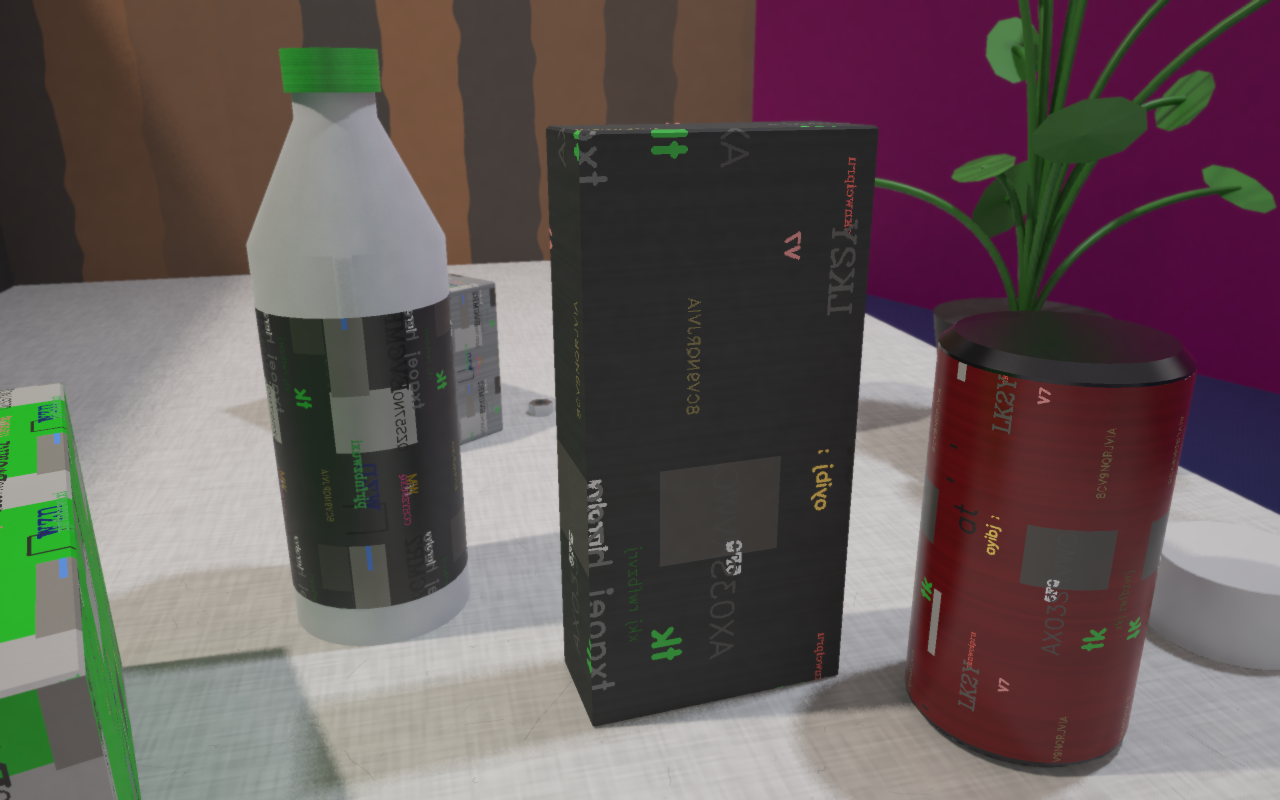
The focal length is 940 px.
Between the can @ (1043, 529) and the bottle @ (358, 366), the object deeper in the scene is the bottle.
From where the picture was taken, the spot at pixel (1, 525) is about 7.6 inches away.
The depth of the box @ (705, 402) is 10.5 inches.
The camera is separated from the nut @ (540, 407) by 22.1 inches.
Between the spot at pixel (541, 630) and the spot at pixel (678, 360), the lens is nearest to the spot at pixel (678, 360).
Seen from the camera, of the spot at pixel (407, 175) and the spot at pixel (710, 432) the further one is the spot at pixel (407, 175).
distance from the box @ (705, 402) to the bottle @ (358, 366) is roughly 4.5 inches
